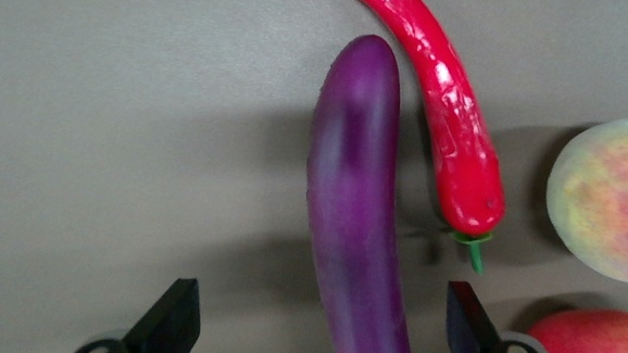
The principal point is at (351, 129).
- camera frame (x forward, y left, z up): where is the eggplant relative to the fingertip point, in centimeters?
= (0.6, -1.0, 4.7)
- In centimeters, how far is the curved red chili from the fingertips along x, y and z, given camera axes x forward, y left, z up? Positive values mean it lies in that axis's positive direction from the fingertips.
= (3.2, -6.5, 4.4)
